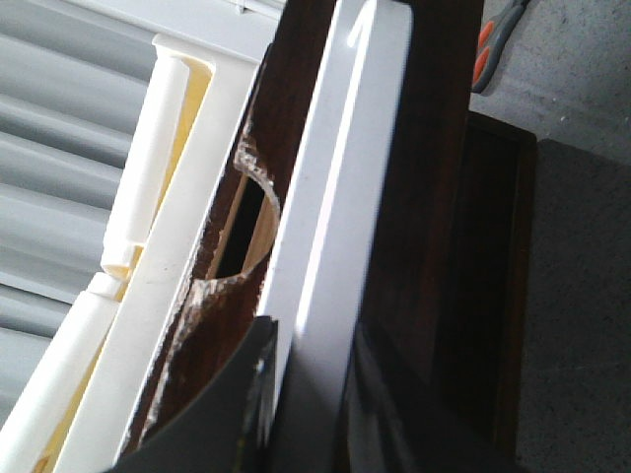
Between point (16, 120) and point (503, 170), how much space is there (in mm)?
801

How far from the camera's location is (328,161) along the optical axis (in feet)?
0.419

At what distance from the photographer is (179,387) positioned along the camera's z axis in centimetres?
20.2

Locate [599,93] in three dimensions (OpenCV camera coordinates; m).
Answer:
(0.182, -0.079, 0.315)

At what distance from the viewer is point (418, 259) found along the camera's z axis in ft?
0.463

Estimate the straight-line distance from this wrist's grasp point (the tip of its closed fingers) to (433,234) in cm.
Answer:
5.3

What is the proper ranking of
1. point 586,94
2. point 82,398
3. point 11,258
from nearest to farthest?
point 82,398 → point 586,94 → point 11,258

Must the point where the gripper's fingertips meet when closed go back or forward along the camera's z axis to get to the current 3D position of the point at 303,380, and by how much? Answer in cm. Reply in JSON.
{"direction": "back", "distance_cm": 2.1}

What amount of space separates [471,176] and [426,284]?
203mm

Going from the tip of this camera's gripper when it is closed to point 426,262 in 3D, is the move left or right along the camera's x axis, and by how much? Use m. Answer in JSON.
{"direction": "right", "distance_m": 0.032}

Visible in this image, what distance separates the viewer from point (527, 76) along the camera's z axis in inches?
16.54

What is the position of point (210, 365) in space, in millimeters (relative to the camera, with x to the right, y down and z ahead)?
(-40, 57, 186)

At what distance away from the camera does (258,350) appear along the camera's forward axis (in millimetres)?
94

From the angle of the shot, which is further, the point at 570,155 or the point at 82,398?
the point at 570,155

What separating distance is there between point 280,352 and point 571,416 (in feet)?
0.698

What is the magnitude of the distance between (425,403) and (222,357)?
0.383 ft

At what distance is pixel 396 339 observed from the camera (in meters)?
0.132

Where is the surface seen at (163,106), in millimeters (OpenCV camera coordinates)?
(-95, -68, 304)

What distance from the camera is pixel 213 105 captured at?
1.018 ft

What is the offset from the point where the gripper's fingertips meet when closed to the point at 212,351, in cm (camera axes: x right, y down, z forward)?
(-4.0, 1.9, 7.2)

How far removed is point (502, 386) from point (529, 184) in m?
0.135

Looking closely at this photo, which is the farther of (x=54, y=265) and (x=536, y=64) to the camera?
(x=54, y=265)

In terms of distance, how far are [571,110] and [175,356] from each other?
0.990ft

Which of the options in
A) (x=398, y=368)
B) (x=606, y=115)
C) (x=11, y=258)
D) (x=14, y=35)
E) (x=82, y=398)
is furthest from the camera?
(x=14, y=35)

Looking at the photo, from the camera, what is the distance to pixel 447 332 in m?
0.287

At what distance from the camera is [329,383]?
96 millimetres

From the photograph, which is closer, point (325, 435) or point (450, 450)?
point (450, 450)
